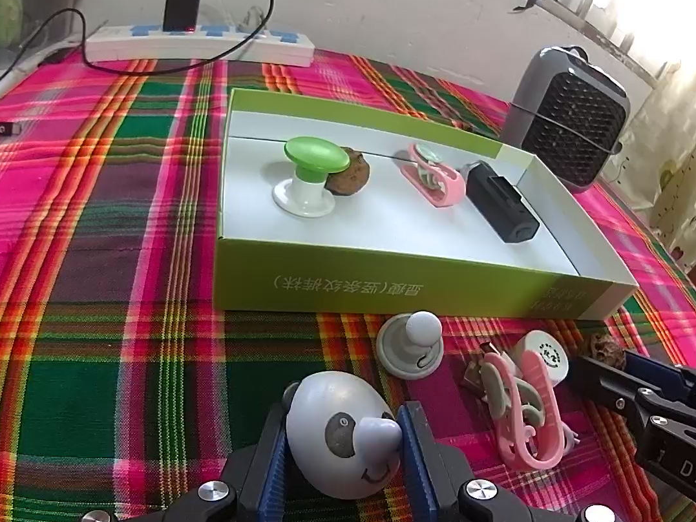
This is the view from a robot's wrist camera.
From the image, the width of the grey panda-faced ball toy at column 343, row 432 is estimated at 3.1 centimeters.
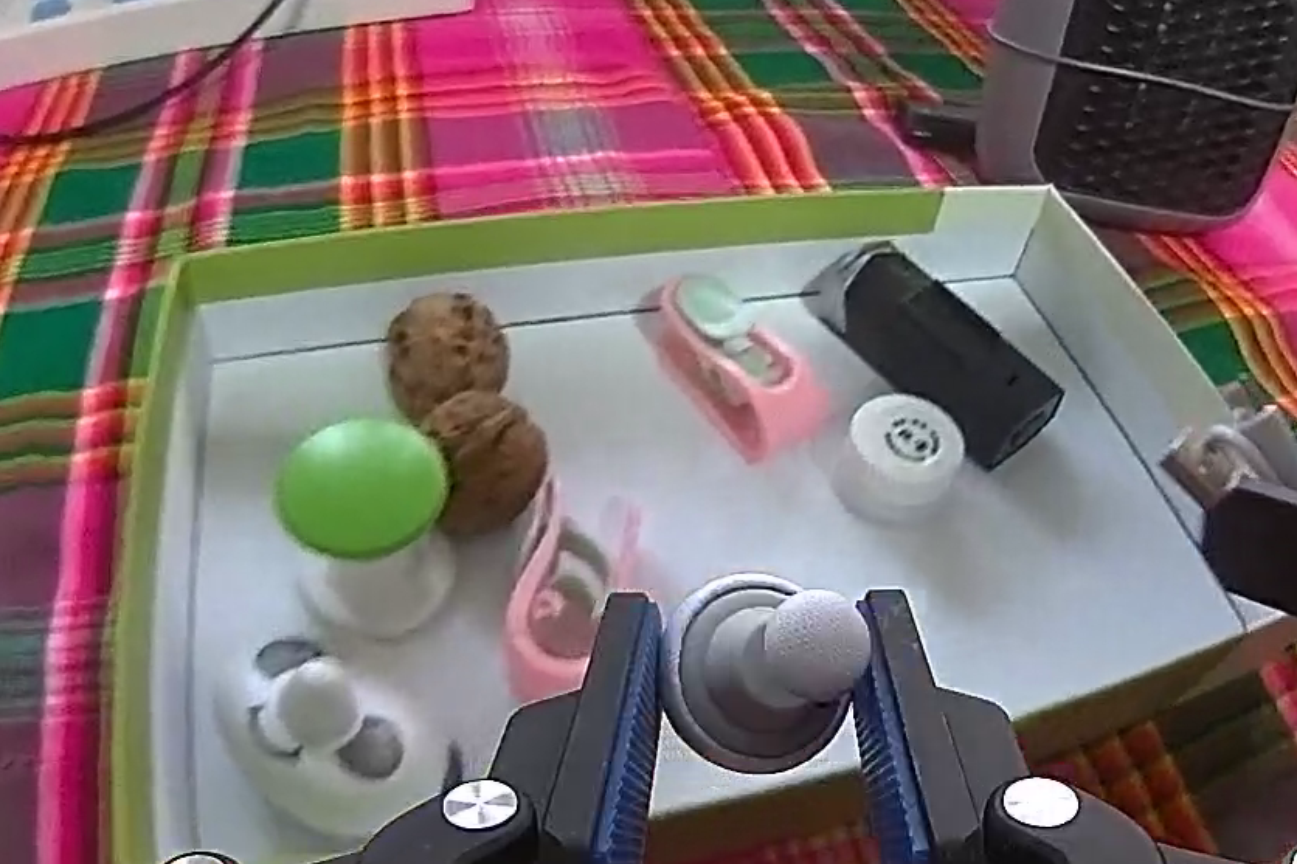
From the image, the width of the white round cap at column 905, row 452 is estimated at 2.5 centimeters.
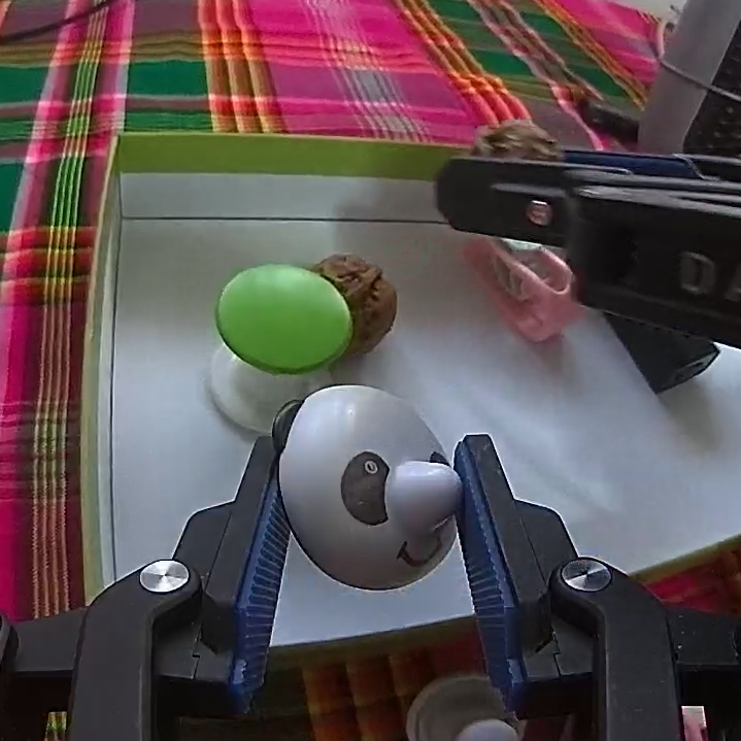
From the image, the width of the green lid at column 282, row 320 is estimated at 3.2 centimeters.
